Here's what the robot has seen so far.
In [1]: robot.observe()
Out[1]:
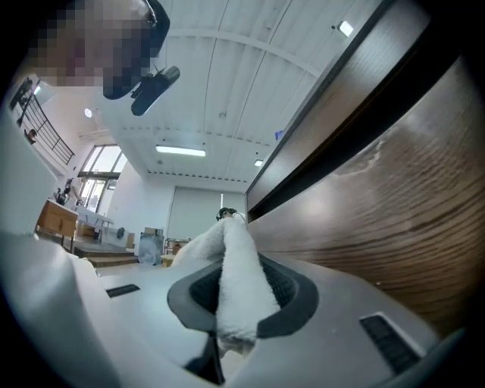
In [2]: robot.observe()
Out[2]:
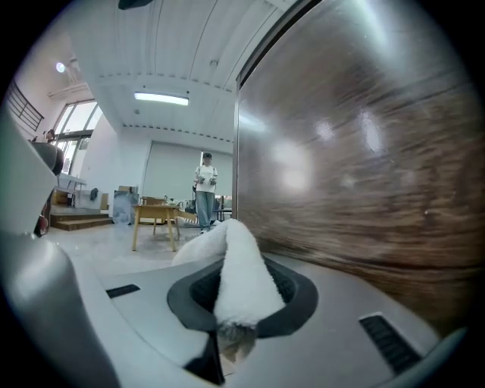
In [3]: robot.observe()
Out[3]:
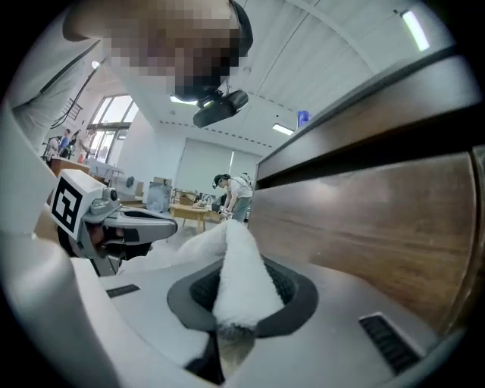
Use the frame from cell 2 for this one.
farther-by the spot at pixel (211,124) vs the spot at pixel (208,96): 3.5 ft
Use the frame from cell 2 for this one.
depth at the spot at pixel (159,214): 3.3 ft
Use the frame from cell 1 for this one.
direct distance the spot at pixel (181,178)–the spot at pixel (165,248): 8.6 ft
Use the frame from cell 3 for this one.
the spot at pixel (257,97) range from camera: 6.9 ft
